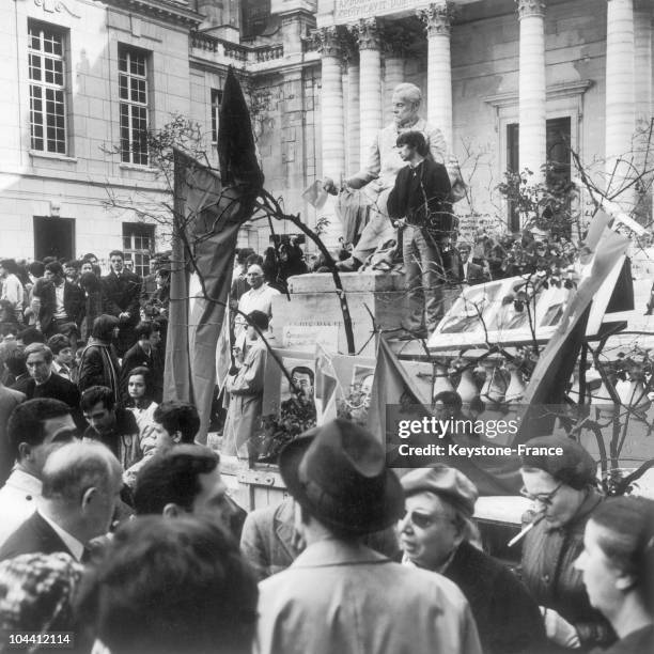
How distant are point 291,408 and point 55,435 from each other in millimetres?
2675

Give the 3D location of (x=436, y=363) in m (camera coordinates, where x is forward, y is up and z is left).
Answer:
(6.76, -0.27, -0.79)

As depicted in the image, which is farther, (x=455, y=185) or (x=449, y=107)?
(x=449, y=107)

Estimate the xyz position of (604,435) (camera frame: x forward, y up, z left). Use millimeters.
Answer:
(6938, -806, -2060)

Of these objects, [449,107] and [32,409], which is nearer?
[32,409]

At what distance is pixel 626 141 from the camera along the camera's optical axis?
26547mm

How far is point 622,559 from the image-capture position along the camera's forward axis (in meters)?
2.66

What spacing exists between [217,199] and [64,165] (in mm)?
19619

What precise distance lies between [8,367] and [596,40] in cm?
2475

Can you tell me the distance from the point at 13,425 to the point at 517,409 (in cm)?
284

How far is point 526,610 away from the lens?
3.34m

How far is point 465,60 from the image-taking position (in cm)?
3170

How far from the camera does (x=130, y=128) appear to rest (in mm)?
27562

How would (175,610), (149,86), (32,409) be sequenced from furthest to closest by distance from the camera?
(149,86) → (32,409) → (175,610)

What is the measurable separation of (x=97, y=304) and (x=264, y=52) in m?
25.8

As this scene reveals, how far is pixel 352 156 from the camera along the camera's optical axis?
3297 centimetres

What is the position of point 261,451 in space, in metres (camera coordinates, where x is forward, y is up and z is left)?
(6.75, -0.90, 0.48)

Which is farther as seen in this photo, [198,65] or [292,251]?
[198,65]

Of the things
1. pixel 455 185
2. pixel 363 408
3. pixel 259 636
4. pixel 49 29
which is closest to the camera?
pixel 259 636

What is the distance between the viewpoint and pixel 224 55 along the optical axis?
114ft

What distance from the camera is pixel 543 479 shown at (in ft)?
13.1

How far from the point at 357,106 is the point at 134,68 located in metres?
8.74

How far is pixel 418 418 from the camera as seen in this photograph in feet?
18.1
